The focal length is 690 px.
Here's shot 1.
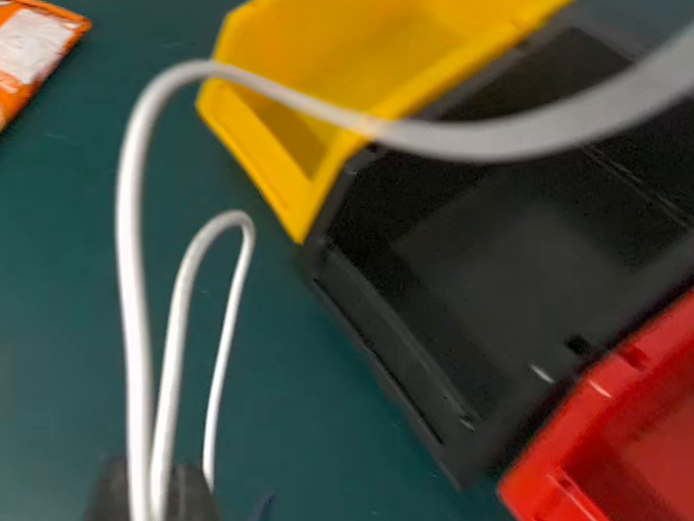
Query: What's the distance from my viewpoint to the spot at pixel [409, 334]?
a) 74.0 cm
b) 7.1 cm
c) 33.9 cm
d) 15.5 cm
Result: c)
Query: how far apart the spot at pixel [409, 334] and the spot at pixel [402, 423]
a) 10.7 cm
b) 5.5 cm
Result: b)
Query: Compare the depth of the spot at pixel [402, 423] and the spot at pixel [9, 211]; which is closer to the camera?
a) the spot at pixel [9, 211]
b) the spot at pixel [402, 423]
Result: b)
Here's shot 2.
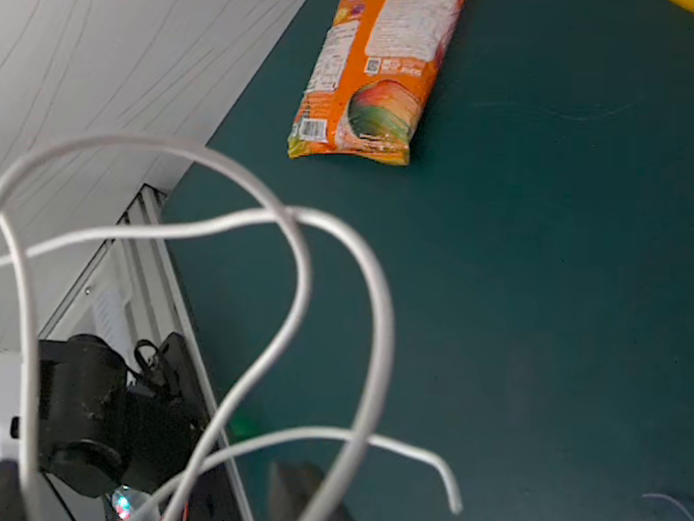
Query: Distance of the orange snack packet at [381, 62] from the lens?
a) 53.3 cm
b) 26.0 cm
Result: a)
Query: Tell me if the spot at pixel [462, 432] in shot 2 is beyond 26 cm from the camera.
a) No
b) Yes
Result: b)
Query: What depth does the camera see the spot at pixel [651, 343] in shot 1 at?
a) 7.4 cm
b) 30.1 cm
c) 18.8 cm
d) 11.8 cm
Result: b)
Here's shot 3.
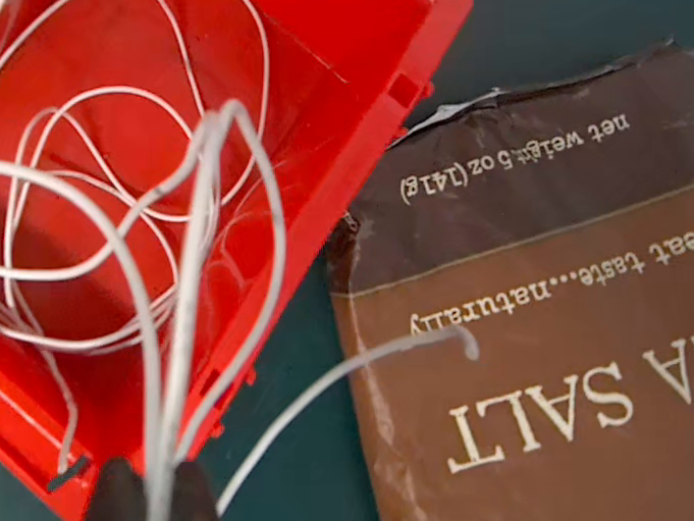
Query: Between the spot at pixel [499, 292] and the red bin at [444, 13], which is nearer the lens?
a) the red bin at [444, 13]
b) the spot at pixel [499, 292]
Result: a)
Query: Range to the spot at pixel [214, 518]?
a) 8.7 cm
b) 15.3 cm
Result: a)
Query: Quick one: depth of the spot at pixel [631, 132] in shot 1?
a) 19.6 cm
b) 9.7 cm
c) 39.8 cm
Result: c)
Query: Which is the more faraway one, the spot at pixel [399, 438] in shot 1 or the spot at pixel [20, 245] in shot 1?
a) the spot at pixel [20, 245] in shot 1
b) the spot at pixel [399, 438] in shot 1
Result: a)
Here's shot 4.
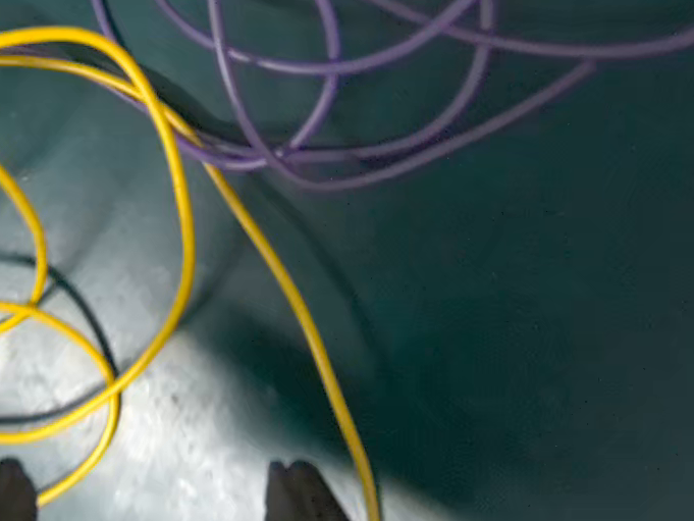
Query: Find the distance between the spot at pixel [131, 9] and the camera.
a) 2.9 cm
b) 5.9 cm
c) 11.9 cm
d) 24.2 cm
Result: c)
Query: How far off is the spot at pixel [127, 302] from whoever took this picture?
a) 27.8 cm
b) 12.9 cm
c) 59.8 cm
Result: b)
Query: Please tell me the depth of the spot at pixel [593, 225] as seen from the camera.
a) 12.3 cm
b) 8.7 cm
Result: a)
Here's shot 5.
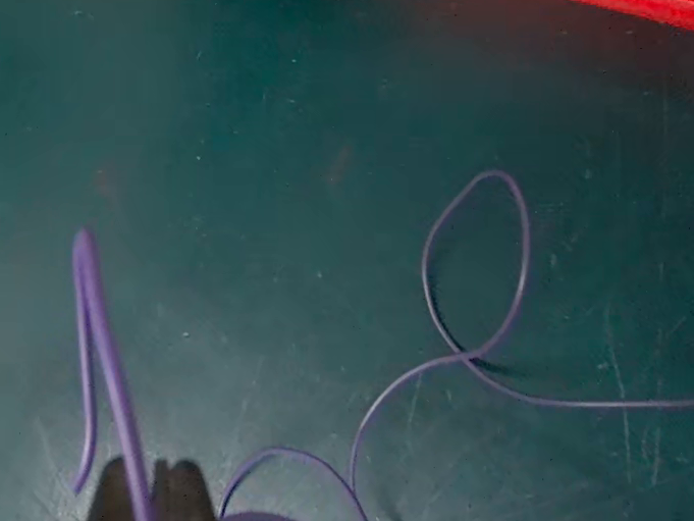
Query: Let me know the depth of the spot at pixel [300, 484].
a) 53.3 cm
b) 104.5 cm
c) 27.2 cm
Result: c)
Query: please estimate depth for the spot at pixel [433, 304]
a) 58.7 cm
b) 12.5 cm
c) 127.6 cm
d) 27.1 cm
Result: d)
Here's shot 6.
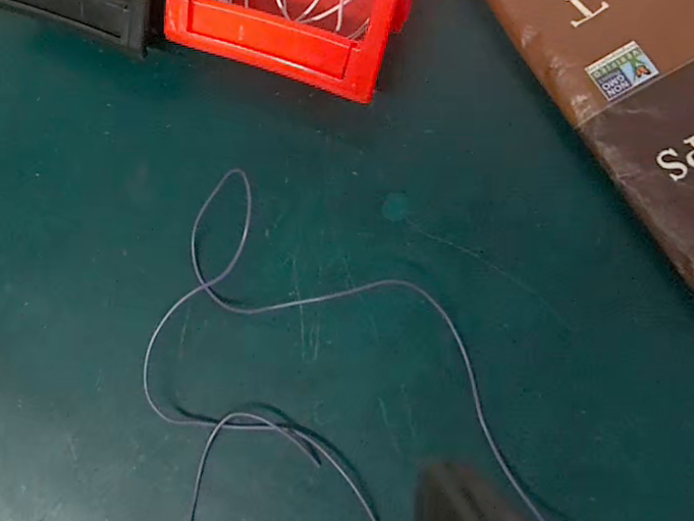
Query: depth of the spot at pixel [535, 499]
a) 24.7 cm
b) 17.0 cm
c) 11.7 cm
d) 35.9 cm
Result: d)
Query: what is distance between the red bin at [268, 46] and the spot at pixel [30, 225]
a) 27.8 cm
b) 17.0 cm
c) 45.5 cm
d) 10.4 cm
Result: b)
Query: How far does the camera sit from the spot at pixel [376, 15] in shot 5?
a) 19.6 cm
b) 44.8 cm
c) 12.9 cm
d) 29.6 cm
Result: d)
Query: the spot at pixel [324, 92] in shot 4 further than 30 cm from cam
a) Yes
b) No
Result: b)
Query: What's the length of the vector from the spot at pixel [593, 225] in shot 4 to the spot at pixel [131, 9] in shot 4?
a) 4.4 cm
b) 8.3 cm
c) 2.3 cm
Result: b)
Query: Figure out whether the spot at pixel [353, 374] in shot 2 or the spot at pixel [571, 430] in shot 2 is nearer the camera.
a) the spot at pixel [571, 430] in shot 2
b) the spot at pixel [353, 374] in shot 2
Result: a)
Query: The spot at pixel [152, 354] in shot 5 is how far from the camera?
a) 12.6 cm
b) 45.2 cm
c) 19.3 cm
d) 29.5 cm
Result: d)
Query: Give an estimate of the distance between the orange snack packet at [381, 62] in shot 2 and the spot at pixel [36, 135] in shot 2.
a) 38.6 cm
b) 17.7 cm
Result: a)
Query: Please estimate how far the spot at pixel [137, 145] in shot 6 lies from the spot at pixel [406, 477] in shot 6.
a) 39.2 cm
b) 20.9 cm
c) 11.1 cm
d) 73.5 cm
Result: b)
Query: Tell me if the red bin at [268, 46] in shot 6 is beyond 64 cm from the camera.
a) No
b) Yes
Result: a)
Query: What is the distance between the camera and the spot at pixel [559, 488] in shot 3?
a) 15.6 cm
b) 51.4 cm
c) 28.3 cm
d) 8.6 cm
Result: c)
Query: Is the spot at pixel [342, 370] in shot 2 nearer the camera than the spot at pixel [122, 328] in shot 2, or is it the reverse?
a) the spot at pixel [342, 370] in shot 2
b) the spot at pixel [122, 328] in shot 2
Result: a)
